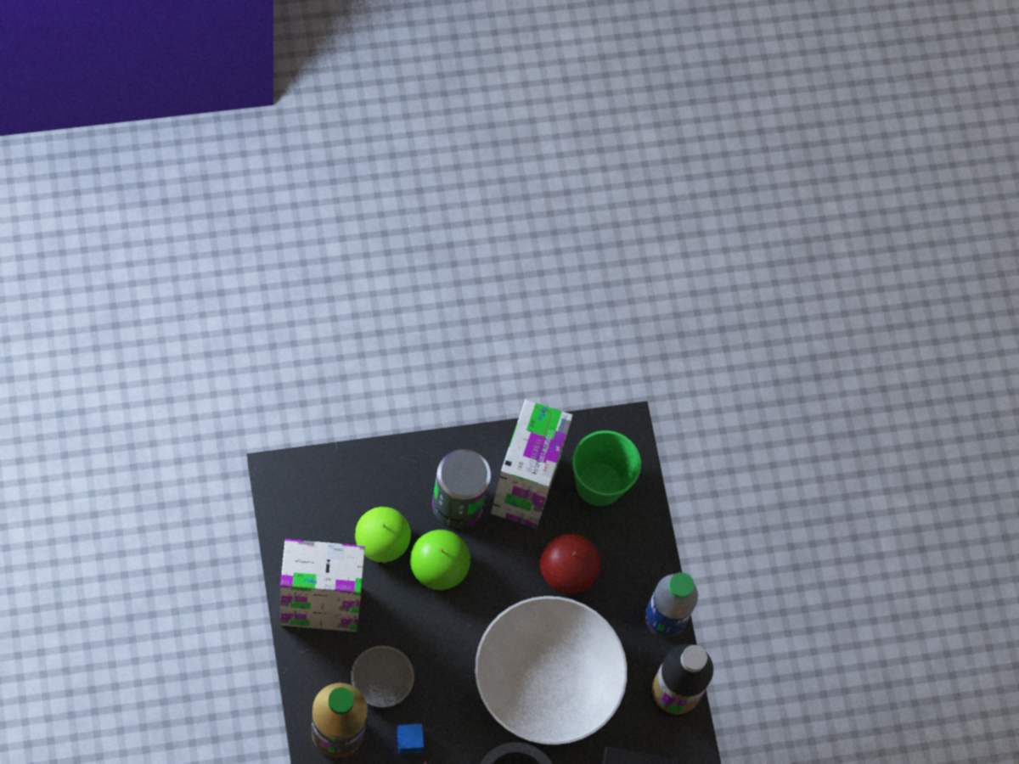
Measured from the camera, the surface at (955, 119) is 4.42 metres away.
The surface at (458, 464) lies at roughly 3.22 metres from the camera.
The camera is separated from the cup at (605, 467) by 3.36 metres.
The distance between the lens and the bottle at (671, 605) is 3.19 metres.
